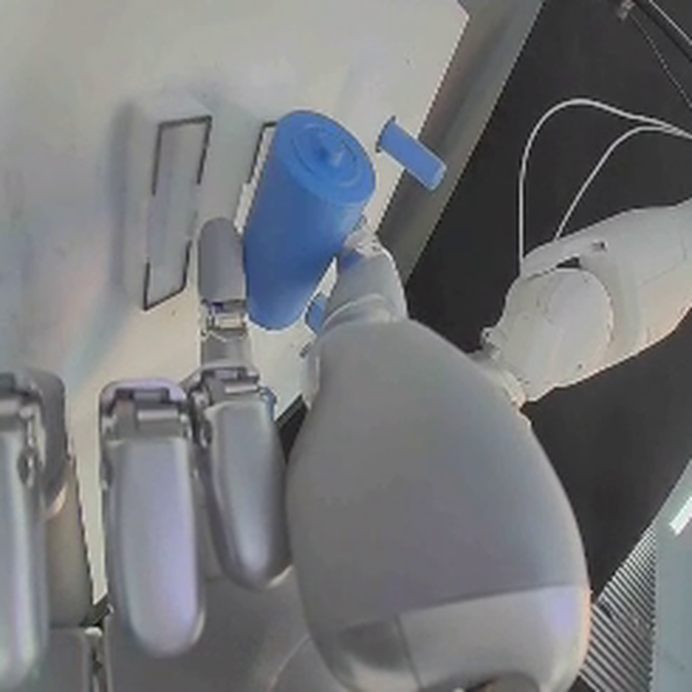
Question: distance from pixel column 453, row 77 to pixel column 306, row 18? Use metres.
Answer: 0.243 m

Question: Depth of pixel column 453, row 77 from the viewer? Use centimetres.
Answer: 31.3 cm

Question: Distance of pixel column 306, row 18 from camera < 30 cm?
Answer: yes

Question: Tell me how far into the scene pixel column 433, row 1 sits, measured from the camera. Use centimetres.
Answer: 19.9 cm

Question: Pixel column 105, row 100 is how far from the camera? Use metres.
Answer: 0.077 m

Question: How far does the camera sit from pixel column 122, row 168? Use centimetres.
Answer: 9.3 cm

